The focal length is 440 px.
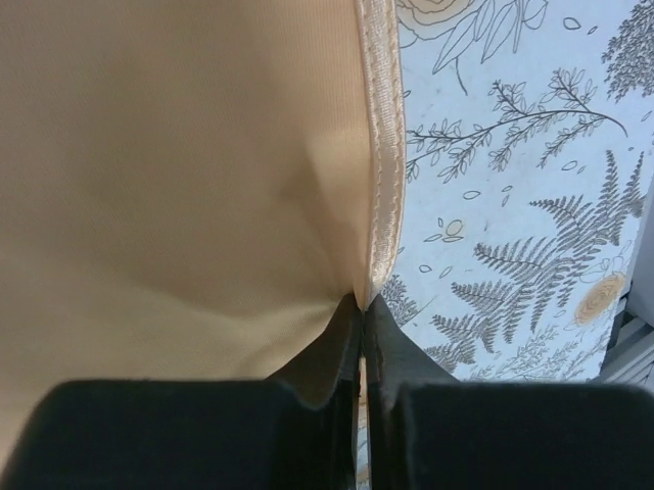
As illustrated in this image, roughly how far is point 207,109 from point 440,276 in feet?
0.372

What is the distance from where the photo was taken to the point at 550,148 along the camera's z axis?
0.163 metres

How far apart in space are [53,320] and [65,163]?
43 mm

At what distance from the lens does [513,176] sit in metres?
0.162

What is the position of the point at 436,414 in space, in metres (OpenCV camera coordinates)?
(0.008, 0.012, 0.031)

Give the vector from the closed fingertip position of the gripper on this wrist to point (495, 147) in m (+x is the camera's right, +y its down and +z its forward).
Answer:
(0.046, -0.054, 0.001)

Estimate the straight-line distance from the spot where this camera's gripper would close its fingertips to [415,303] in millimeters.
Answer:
39

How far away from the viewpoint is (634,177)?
0.659 ft

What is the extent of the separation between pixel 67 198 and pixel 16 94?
0.072ft

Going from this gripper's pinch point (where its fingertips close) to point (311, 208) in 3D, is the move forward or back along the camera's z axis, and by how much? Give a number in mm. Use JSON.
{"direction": "back", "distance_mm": 22}

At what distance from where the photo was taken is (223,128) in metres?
0.105

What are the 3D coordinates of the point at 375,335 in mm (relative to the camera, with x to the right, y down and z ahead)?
(12, 21, 104)

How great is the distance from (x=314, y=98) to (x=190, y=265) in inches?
2.14

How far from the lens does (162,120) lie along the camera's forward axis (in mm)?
99

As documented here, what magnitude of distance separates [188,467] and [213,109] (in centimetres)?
8.6

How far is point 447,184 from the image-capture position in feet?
0.493

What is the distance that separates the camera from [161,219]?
11.1 cm

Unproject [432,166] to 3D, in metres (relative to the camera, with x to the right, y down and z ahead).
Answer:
(0.035, -0.026, 0.143)

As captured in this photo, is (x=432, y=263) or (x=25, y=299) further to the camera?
(x=432, y=263)

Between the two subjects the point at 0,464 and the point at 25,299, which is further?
the point at 0,464

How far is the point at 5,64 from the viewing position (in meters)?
0.084

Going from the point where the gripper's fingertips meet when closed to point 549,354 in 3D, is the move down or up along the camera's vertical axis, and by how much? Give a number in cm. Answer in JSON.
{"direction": "down", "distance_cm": 5.1}

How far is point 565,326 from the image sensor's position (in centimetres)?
26.1

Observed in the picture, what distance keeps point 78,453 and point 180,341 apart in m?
0.108

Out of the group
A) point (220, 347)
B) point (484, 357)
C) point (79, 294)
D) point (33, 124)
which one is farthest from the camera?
point (484, 357)

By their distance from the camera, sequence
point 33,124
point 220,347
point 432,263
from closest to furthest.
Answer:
point 33,124, point 220,347, point 432,263
